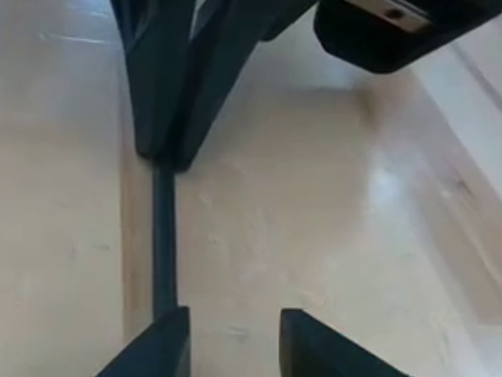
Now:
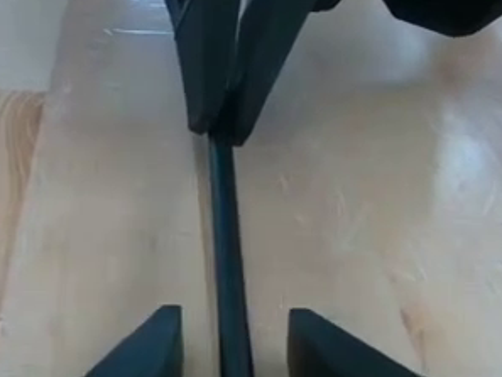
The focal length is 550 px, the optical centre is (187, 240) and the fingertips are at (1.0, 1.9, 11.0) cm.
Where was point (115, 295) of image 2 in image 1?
[32, 308]
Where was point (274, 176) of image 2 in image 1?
[195, 195]
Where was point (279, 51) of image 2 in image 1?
[223, 86]
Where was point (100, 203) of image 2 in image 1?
[21, 213]
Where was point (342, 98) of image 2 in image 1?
[266, 118]
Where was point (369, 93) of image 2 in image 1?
[292, 115]
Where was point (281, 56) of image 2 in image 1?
[224, 91]
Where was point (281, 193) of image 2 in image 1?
[200, 212]
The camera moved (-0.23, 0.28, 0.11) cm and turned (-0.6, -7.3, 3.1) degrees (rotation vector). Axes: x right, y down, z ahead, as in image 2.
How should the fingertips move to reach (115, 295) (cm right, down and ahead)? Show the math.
In image 1: (32, 308)
Lens distortion: small
Without the rotation = (32, 308) rotated by (0.6, 7.3, -3.1) degrees = (109, 307)
Shift in y = 307 - 295 = 12 px
Pixels from centre = 307 - 240 = 67 px
Depth = (focal length × move down - pixels from centre × move ahead) / shift = (550 × 0.28 - 67 × 0.11) / 12 = (154 - 7.37) / 12 = 146.63 / 12 = 12.2 cm
Right of the camera = (x - centre x) × depth / focal length = (115 - 187) × 12.2 / 550 = -1.6 cm
Down from the camera = (y - centre y) × depth / focal length = (295 - 240) × 12.2 / 550 = 1.2 cm
From the fingertips = (right, down, depth) - fingertips = (-1.6, 1.2, 12.2) - (1.0, 1.9, 11.0) = (-2.6, -0.7, 1.2) cm
Between the fingers? maybe
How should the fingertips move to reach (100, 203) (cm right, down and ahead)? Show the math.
In image 1: (21, 213)
Lens distortion: small
Without the rotation = (21, 213) rotated by (0.6, 7.3, -3.1) degrees = (94, 215)
Shift in y = 215 - 203 = 12 px
Pixels from centre = 215 - 240 = -25 px
Depth = (focal length × move down - pixels from centre × move ahead) / shift = (550 × 0.28 - (-25) × 0.11) / 12 = (154 - (-2.75)) / 12 = 156.75 / 12 = 13.1 cm
Right of the camera = (x - centre x) × depth / focal length = (100 - 187) × 13.1 / 550 = -2.1 cm
Down from the camera = (y - centre y) × depth / focal length = (203 - 240) × 13.1 / 550 = -0.9 cm
From the fingertips = (right, down, depth) - fingertips = (-2.1, -0.9, 13.1) - (1.0, 1.9, 11.0) = (-3.1, -2.8, 2.1) cm
Between the fingers? no
